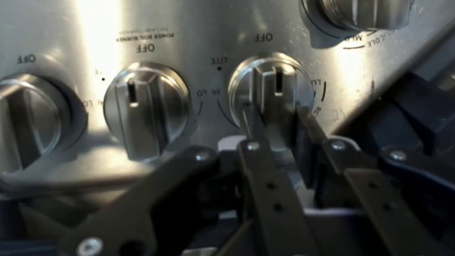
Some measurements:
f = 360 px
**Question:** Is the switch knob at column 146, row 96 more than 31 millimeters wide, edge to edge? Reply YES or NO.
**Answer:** YES

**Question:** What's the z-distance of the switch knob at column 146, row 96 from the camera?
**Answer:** 6.0 inches

